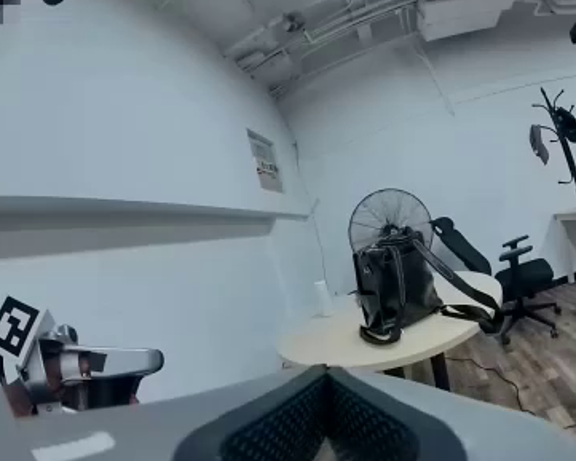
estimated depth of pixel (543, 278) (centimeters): 105.5
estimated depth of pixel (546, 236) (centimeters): 154.0
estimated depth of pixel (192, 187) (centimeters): 130.9
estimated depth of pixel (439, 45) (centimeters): 195.8
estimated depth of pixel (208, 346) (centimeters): 122.1
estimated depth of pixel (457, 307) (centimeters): 60.5
